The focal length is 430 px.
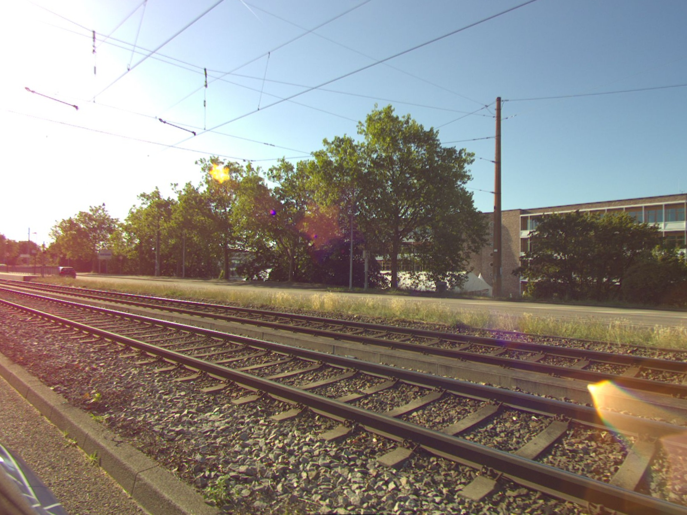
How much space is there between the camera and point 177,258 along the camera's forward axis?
57.8m

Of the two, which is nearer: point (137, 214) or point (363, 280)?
point (363, 280)

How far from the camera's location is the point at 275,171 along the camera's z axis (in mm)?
39839

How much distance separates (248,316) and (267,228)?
27.6 m

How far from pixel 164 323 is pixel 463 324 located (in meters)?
6.83

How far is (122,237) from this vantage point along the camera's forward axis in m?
66.7

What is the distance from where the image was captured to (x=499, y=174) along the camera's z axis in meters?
25.2

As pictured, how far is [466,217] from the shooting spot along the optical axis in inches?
1354

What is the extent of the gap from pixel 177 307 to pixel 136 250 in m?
63.0

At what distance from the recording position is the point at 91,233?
257 feet

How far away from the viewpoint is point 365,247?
39.0 metres

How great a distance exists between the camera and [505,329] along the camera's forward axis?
922cm

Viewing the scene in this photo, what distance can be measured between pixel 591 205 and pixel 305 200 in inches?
2354

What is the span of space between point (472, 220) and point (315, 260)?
16277mm

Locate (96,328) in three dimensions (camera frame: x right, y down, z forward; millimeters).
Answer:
(-5730, 1620, 10163)

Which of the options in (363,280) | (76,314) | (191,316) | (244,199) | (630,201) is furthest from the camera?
(630,201)

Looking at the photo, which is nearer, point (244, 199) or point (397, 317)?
point (397, 317)

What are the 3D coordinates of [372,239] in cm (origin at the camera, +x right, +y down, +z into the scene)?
(252, -154, 3718)

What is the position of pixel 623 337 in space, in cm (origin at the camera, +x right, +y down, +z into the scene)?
(523, 146, 784)

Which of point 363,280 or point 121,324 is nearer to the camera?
point 121,324

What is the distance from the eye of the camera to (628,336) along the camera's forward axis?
307 inches

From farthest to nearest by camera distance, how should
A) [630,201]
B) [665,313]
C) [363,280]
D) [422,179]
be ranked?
1. [630,201]
2. [363,280]
3. [422,179]
4. [665,313]

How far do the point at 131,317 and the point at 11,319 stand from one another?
130 inches
